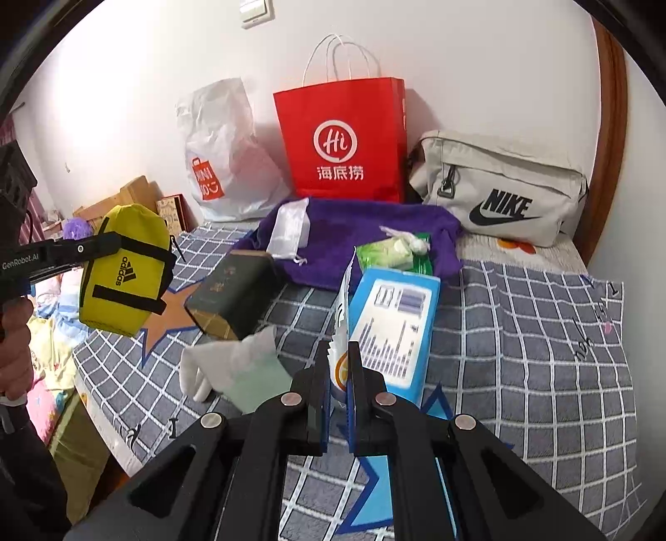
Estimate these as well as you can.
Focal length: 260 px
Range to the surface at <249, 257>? That's 341 millimeters.
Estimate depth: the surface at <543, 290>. Estimated at 306 millimeters.
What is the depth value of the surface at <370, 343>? I'd estimate 225 millimeters.
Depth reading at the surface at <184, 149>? It's about 428 millimeters away.
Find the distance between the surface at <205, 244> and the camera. I'd say 506 millimeters.
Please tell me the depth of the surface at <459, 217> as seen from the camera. The depth is 416 millimeters.
